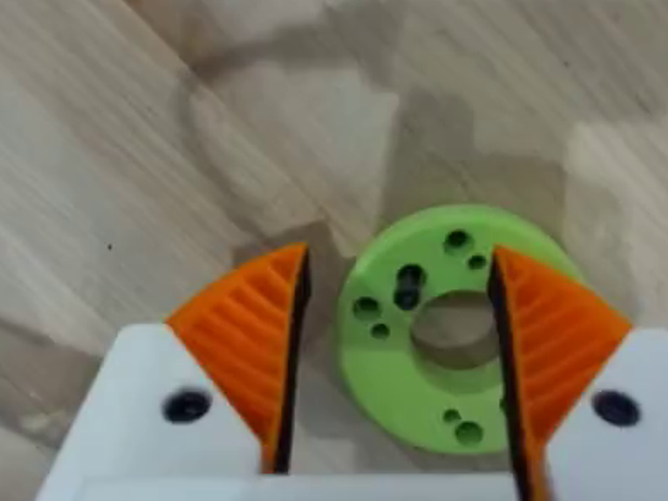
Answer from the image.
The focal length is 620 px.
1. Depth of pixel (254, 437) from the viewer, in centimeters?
11.4 cm
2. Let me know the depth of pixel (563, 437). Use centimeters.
10.9 cm
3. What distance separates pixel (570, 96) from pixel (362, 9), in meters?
0.075 m
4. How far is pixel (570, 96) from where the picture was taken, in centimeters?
20.2 cm
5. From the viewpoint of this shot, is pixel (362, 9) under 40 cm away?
yes
